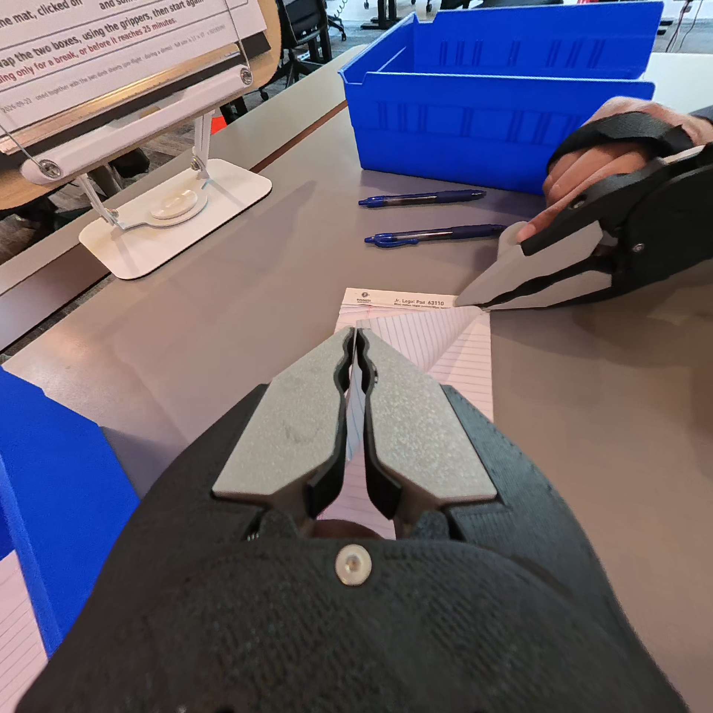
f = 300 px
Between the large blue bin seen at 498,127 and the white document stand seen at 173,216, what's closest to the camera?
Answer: the large blue bin
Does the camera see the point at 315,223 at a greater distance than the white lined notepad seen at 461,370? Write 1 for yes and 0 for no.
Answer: 1
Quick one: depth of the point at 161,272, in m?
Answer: 0.337 metres
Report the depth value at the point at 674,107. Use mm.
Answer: 392 millimetres
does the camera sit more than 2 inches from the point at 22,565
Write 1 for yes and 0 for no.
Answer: 1
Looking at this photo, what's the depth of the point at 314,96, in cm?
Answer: 56.1 centimetres
